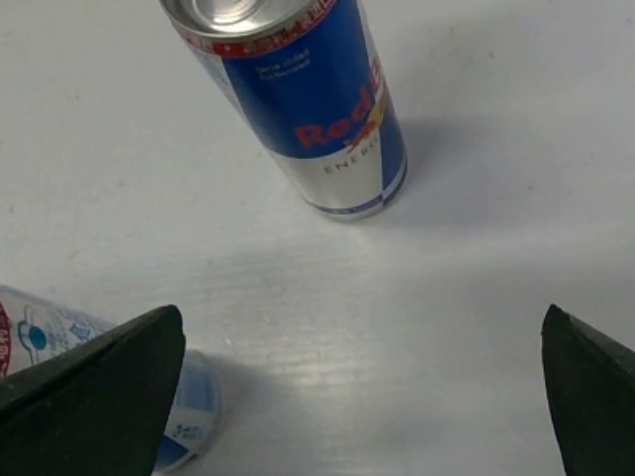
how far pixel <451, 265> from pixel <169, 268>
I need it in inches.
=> 5.2 in
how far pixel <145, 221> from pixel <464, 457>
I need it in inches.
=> 7.3 in
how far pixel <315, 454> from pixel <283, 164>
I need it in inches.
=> 4.6 in
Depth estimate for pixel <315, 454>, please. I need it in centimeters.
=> 25.7 cm
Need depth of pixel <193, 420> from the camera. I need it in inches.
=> 9.8 in
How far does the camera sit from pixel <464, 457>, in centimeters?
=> 24.0 cm
